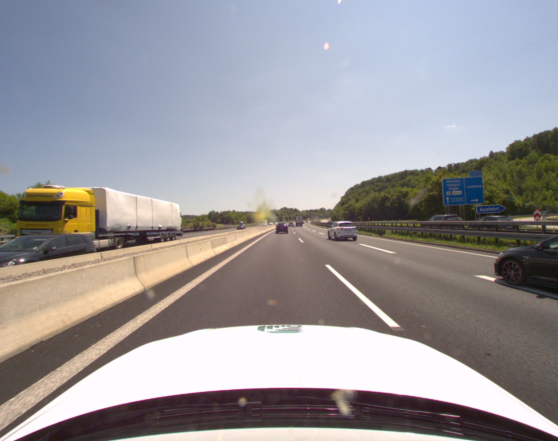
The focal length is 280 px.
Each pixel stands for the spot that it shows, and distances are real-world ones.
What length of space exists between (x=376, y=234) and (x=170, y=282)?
2816cm

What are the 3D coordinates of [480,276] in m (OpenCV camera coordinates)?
(5.47, 1.51, 7.58)

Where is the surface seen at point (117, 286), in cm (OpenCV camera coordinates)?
(-324, 131, 550)

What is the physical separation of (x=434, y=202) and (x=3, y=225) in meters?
78.3

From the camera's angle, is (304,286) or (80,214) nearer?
(304,286)

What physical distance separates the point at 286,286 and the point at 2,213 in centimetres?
6217

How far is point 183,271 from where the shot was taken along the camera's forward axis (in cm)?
882

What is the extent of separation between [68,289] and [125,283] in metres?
1.49

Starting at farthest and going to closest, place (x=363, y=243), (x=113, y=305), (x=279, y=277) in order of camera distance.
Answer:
(x=363, y=243), (x=279, y=277), (x=113, y=305)

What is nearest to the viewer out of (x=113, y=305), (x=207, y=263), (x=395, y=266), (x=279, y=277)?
(x=113, y=305)

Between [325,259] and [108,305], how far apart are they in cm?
829

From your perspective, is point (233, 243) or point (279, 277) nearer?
point (279, 277)

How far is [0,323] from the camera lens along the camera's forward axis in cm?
321

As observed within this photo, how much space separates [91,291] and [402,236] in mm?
24739

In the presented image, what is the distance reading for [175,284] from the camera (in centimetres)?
691

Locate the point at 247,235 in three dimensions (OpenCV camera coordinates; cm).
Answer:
(-304, 143, 2648)

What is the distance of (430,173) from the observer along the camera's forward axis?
6734cm

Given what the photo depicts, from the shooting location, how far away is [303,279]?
745 cm

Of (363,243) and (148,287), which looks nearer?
(148,287)

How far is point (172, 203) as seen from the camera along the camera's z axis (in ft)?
93.3

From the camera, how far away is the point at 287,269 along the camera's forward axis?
923 centimetres

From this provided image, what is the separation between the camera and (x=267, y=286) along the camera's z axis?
21.7ft

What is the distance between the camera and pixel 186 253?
32.0ft
